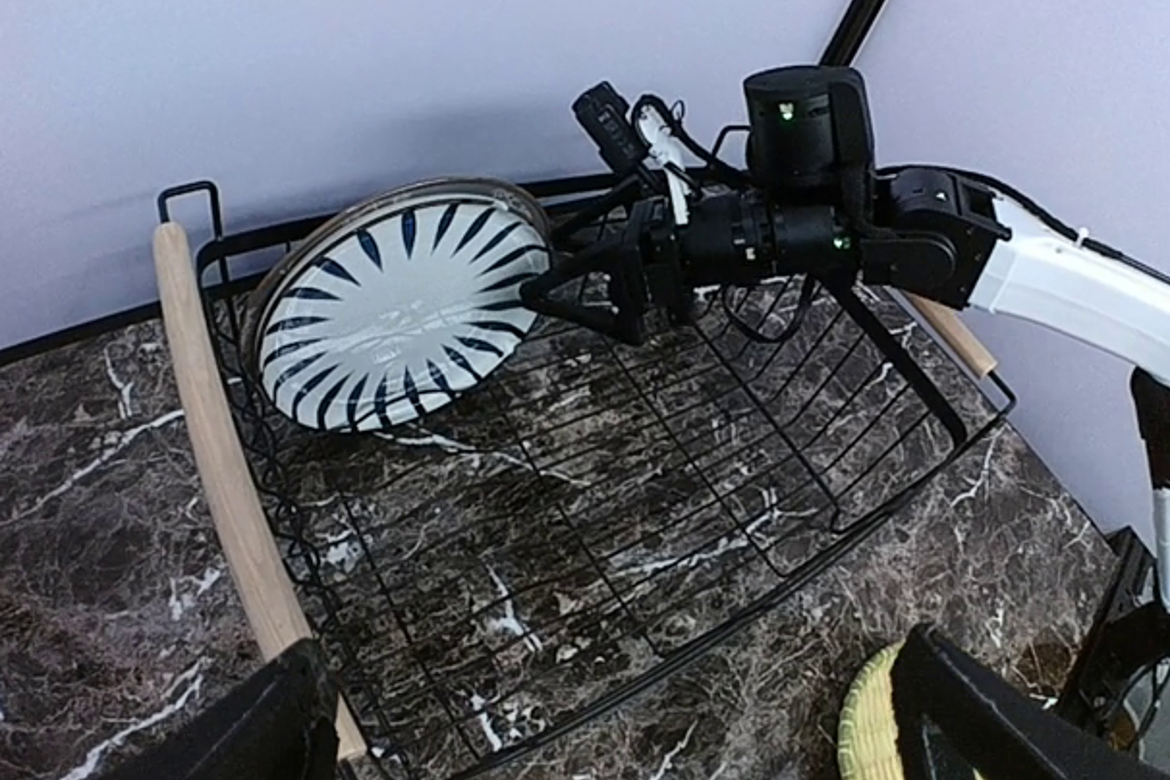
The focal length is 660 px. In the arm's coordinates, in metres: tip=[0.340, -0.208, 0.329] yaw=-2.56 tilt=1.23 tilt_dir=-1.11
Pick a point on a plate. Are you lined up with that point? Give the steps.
Plate: pixel (396, 317)
Spot straight below the gripper: below the image
Gap right in the image ≈ -0.071 m
Gap up in the image ≈ 0.261 m
Image right, in the arm's axes = (cos(yaw), sin(yaw)) = (cos(-2.56), sin(-2.56)) = (-0.836, -0.549)
Image up, in the arm's axes = (-sin(yaw), cos(yaw)) = (0.549, -0.836)
Move = gap right · image right + gap up · image up = -0.071 · (-0.836, -0.549) + 0.261 · (0.549, -0.836) = (0.203, -0.179) m
Target = tip + move = (0.340, -0.208) + (0.203, -0.179) = (0.543, -0.387) m
Length of the move = √(0.203² + (-0.179)²) = 0.271 m
Lined up (within 0.02 m)? 0.271 ≥ 0.02, so no
